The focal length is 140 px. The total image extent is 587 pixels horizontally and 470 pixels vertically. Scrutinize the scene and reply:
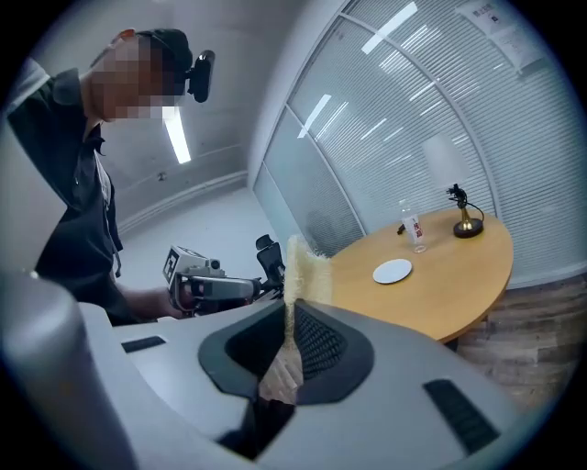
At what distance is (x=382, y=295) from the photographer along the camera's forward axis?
0.39m

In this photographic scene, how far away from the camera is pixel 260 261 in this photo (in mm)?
2021

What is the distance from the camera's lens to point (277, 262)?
2254 mm

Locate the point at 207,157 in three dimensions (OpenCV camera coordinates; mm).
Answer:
(-1877, -1640, 2534)

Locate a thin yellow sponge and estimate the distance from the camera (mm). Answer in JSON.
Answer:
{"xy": [303, 265], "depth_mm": 121}

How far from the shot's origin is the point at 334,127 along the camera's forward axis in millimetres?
1018

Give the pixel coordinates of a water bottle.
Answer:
(416, 233)

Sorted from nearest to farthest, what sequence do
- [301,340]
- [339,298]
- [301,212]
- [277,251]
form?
[301,340]
[339,298]
[301,212]
[277,251]

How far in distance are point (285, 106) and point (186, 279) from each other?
73.06 inches

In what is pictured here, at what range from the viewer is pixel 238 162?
2.95 metres

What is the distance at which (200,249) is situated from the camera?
8.755ft

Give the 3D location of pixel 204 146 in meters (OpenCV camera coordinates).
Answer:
(-1.858, -1.804, 2.343)

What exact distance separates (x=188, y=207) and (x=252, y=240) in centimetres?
173.6

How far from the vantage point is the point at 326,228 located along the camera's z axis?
5.746ft

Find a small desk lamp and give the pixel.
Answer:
(466, 219)

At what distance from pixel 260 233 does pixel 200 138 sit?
2.37m

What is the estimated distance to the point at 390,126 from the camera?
68.7 cm

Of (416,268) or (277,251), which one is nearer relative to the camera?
(416,268)

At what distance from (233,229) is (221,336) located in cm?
320.8

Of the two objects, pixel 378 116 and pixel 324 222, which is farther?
pixel 324 222
